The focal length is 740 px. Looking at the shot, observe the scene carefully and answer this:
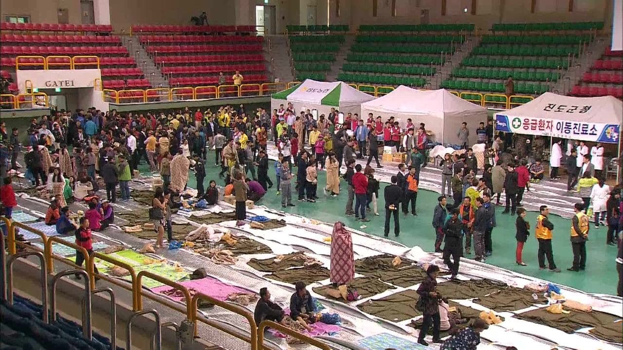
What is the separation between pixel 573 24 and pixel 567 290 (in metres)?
18.2

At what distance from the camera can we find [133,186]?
19.2 metres

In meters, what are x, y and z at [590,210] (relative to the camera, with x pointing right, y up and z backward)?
(5.31, -0.67, -14.16)

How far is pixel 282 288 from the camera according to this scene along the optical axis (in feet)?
37.8

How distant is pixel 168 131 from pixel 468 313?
43.7 feet

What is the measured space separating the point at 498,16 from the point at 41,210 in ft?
74.2

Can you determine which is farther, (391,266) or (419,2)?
(419,2)

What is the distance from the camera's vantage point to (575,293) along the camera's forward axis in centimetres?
1098

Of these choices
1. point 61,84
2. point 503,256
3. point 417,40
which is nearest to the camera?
point 503,256

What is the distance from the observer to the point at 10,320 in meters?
6.44

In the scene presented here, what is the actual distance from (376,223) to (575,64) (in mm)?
11666

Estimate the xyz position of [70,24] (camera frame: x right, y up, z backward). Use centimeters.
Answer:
(-970, 609, -2998)

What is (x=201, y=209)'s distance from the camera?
16531 mm

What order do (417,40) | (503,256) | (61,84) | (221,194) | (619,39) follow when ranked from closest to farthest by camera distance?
(619,39) < (503,256) < (221,194) < (61,84) < (417,40)

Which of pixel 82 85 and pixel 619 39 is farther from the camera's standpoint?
pixel 82 85

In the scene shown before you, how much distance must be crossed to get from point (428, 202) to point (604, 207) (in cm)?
453

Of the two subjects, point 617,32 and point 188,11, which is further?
point 188,11

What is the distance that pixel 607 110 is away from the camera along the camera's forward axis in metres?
14.4

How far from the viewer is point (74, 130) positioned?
69.1ft

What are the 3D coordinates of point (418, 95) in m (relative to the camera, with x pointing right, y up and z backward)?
(3.32, 2.48, -23.14)

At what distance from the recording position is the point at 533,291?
11094 millimetres

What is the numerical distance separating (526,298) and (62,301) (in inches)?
254

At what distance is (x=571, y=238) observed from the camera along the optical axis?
12125mm
